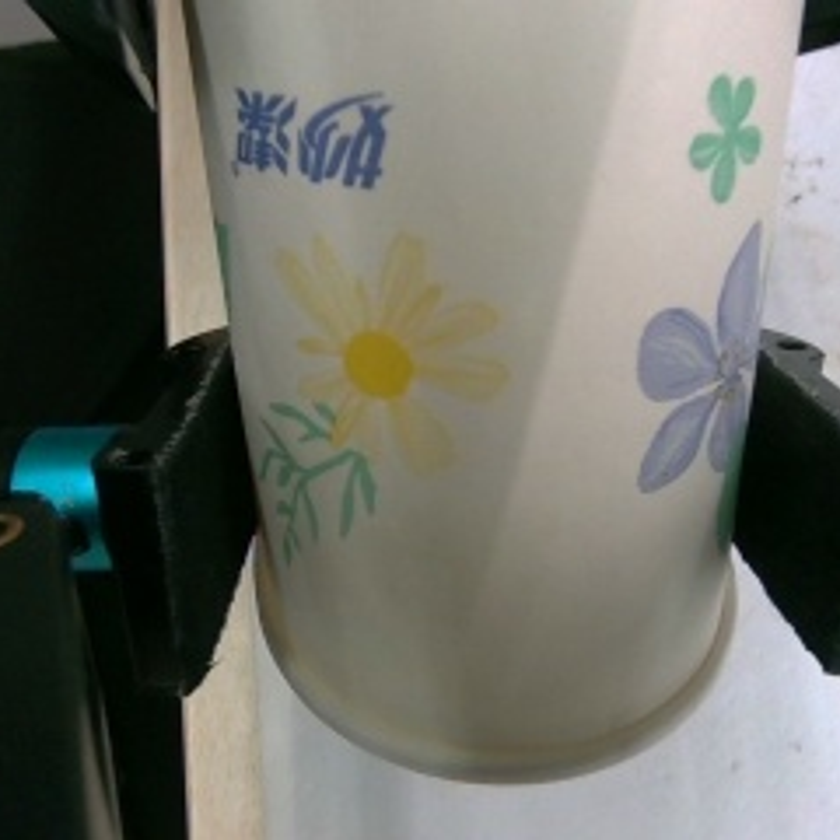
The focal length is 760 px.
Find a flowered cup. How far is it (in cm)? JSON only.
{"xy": [491, 166], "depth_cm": 6.3}
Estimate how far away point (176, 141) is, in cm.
18.6
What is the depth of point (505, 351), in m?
0.069
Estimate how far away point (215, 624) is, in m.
0.088
